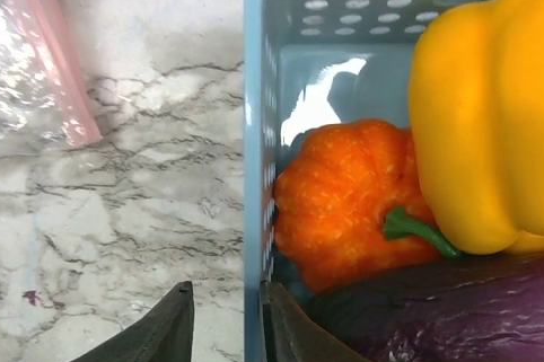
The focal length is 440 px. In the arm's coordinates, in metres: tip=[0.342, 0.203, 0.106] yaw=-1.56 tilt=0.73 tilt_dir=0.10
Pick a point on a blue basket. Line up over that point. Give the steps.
Blue basket: at (334, 29)
Going straight down, the gripper lands at: (249, 248)
Offset right in the image ≈ 0.040 m
Offset up in the image ≈ 0.099 m
Image right, in the arm's axes = (cos(yaw), sin(yaw)) = (cos(-1.56), sin(-1.56)) = (0.011, -1.000)
Image up, in the arm's axes = (-sin(yaw), cos(yaw)) = (1.000, 0.011)
Move = offset right × image right + offset up × image up = 0.040 × (0.011, -1.000) + 0.099 × (1.000, 0.011) = (0.099, -0.039) m
New position = tip + move = (0.342, 0.203) + (0.099, -0.039) = (0.441, 0.164) m
Distance to move = √(0.099² + (-0.039)²) = 0.106 m
Lined up to begin with (within 0.02 m)? 0.106 ≥ 0.02, so no
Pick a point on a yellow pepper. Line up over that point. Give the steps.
Yellow pepper: at (507, 88)
Going straight down, the gripper lands at: (249, 248)
Offset right in the image ≈ 0.081 m
Offset up in the image ≈ 0.063 m
Image right, in the arm's axes = (cos(yaw), sin(yaw)) = (cos(-1.56), sin(-1.56)) = (0.011, -1.000)
Image up, in the arm's axes = (-sin(yaw), cos(yaw)) = (1.000, 0.011)
Move = offset right × image right + offset up × image up = 0.081 × (0.011, -1.000) + 0.063 × (1.000, 0.011) = (0.064, -0.080) m
New position = tip + move = (0.342, 0.203) + (0.064, -0.080) = (0.406, 0.123) m
Distance to move = √(0.064² + (-0.080)²) = 0.102 m
Lined up to begin with (within 0.02 m)? 0.102 ≥ 0.02, so no
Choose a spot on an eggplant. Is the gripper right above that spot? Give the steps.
Eggplant: at (517, 310)
Going straight down, the gripper lands at: (249, 248)
Offset right in the image ≈ 0.085 m
Offset up in the image ≈ 0.000 m
Image right, in the arm's axes = (cos(yaw), sin(yaw)) = (cos(-1.56), sin(-1.56)) = (0.011, -1.000)
Image up, in the arm's axes = (-sin(yaw), cos(yaw)) = (1.000, 0.011)
Move = offset right × image right + offset up × image up = 0.085 × (0.011, -1.000) + 0.000 × (1.000, 0.011) = (0.001, -0.085) m
New position = tip + move = (0.342, 0.203) + (0.001, -0.085) = (0.343, 0.118) m
Distance to move = √(0.001² + (-0.085)²) = 0.085 m
Lined up (within 0.02 m)? 0.085 ≥ 0.02, so no
